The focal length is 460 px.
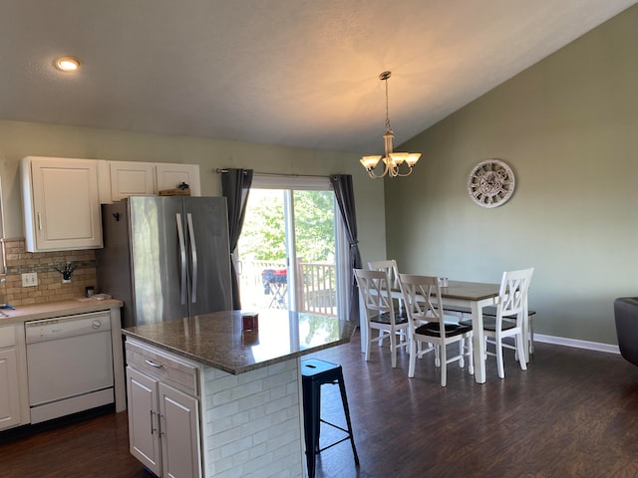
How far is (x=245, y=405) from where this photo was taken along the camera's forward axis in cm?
219

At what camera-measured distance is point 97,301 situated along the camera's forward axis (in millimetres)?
3729

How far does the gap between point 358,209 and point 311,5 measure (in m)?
3.52

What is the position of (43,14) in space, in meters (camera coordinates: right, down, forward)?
(-1.63, -1.33, 2.71)

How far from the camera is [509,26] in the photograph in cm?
413

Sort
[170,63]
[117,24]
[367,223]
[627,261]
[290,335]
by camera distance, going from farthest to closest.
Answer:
[367,223]
[627,261]
[170,63]
[117,24]
[290,335]

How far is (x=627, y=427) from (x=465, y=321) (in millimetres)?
2155

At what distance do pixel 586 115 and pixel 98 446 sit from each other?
533 centimetres

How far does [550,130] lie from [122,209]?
443 cm

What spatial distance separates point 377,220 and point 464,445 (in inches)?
161

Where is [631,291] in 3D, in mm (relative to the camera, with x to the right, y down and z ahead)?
(3094, 518, 4520)

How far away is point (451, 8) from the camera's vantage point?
3.59 metres

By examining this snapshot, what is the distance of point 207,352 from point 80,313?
76.8 inches

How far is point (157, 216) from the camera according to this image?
12.1 feet

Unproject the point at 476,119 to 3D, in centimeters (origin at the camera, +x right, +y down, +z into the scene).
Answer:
(193, -147, 560)

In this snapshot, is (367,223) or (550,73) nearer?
(550,73)

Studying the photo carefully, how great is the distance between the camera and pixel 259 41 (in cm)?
342

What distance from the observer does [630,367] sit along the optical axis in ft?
13.7

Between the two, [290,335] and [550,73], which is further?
[550,73]

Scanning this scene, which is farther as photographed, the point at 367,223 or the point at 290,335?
the point at 367,223

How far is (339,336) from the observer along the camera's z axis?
228cm

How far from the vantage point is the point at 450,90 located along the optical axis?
5.10 meters

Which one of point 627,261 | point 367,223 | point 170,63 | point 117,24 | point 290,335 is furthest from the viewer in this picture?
point 367,223
